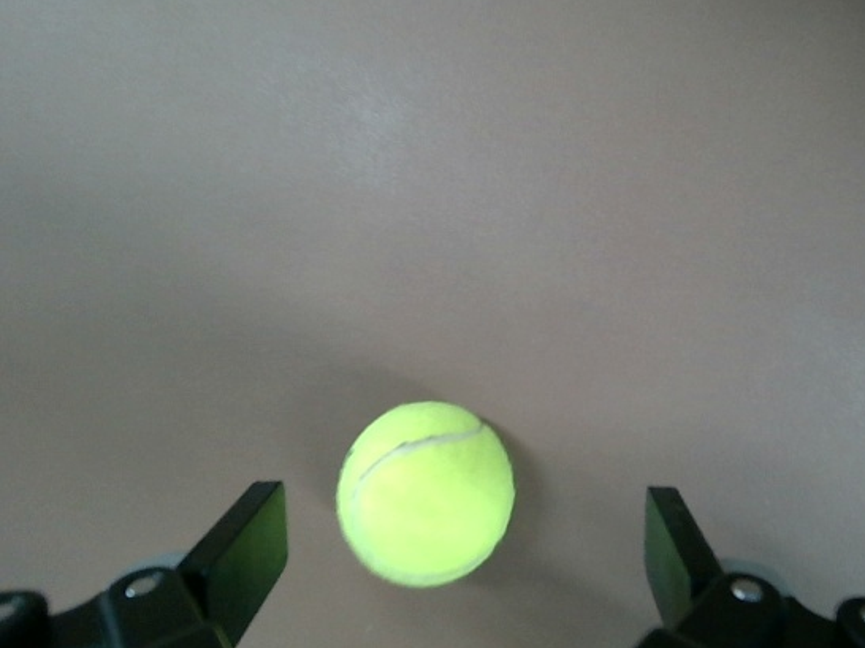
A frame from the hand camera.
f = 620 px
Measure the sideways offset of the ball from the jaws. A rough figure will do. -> Estimate: 2 cm left.
